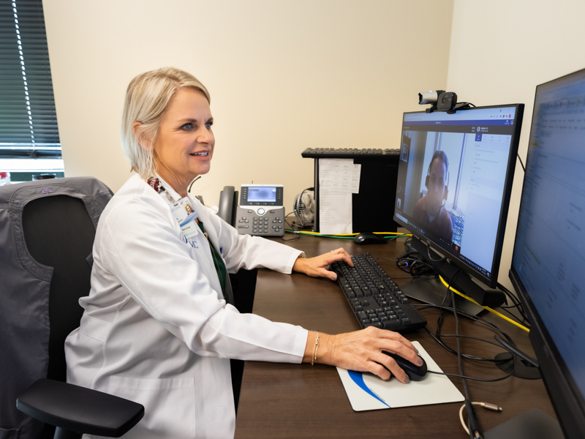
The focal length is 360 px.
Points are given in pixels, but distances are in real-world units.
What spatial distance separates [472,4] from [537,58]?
1.98 ft

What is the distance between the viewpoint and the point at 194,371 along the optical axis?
894 mm

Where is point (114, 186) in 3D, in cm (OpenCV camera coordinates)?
(-91, -17, 185)

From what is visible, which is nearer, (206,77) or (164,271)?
(164,271)

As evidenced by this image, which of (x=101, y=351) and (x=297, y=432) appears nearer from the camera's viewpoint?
(x=297, y=432)

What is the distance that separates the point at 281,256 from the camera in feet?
3.93

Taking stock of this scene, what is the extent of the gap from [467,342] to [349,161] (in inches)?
34.5

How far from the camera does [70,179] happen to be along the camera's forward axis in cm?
104

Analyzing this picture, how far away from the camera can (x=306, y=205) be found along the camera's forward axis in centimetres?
166

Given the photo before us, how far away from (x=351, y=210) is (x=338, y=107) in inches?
22.0

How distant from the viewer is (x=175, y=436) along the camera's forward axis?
82 cm

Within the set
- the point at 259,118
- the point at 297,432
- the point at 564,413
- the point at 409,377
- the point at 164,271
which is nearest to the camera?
the point at 564,413

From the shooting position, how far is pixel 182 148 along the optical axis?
1.01m

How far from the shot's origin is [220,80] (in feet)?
5.65

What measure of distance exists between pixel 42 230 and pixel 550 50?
139cm

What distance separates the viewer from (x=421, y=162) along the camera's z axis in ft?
3.68

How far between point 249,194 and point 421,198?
75 centimetres

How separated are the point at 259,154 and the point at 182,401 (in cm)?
122

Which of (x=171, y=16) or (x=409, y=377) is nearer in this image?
(x=409, y=377)

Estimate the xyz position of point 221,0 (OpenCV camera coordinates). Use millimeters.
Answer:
(-321, -995, 1639)

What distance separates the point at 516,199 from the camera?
3.53ft

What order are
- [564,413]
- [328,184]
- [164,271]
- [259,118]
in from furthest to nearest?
[259,118] > [328,184] > [164,271] > [564,413]

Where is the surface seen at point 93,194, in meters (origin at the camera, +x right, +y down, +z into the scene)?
(-0.58, -0.07, 1.06)
